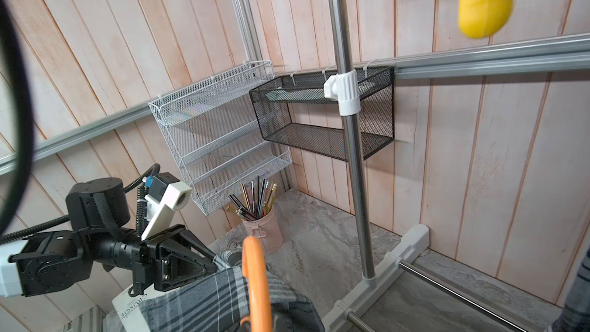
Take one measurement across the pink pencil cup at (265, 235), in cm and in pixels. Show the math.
Actual size: about 10.6 cm
Edge pixels: (259, 219), (272, 253)
Apparent size = sqrt((272 - 259)^2 + (253 - 219)^2) = 36 px
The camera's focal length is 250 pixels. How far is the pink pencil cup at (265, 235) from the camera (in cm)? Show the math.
Distance = focal length * actual size / apparent size = 250 * 10.6 / 36 = 73.6 cm
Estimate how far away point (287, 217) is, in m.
0.819
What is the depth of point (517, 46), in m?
0.316
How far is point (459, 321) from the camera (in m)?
0.428
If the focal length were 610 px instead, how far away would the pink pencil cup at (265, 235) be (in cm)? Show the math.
Distance = focal length * actual size / apparent size = 610 * 10.6 / 36 = 179.6 cm
